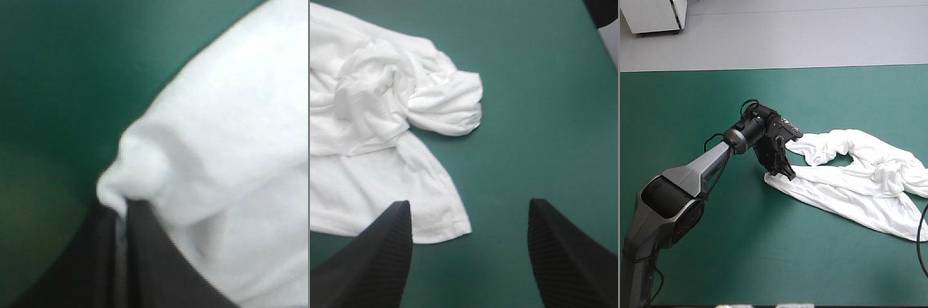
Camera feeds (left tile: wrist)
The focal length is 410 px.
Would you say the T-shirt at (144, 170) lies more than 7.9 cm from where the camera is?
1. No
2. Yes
2. Yes

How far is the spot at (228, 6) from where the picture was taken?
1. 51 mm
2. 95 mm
2. 95 mm

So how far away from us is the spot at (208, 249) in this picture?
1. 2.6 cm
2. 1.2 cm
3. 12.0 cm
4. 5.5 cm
3. 12.0 cm

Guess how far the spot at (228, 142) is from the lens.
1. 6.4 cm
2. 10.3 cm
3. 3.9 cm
2. 10.3 cm

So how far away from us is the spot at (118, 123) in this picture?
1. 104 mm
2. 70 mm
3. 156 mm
1. 104 mm

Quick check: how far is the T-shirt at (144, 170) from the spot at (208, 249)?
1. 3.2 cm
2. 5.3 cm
1. 3.2 cm

